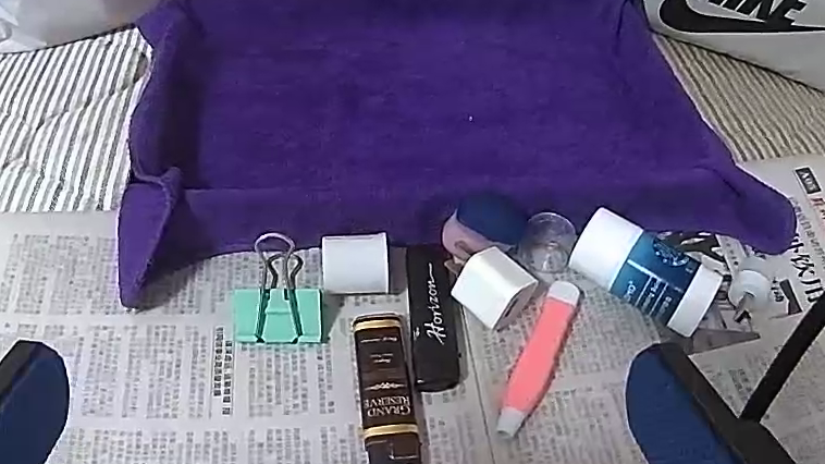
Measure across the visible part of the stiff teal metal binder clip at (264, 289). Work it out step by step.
True size ≈ 3.6 cm
Endpoints: (237, 289), (314, 289)
Size in the image = 314 - 237 = 77 px
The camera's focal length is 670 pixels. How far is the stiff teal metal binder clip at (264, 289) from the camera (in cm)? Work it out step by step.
Distance from the camera = focal length * true size / size in the image = 670 * 3.6 / 77 = 31.3 cm
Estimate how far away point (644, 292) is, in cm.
29.5
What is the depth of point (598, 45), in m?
0.463
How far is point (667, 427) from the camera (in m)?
0.091
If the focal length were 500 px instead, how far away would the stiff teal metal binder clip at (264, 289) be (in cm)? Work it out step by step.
Distance from the camera = focal length * true size / size in the image = 500 * 3.6 / 77 = 23.4 cm
